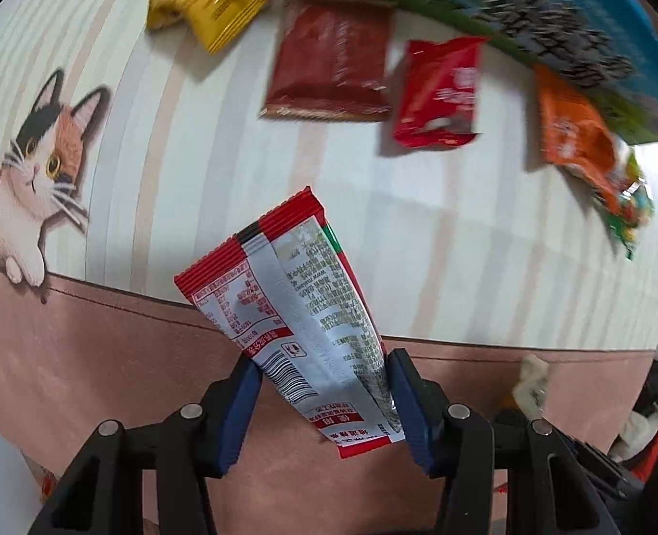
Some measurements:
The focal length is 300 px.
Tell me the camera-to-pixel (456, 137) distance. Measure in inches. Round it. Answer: approx. 5 inches
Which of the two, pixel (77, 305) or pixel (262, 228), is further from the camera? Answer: pixel (77, 305)
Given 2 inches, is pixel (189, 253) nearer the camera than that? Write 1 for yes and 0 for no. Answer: 0
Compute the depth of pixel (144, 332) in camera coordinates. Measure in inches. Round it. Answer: approx. 5 inches
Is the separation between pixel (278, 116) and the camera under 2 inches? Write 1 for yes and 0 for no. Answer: 0
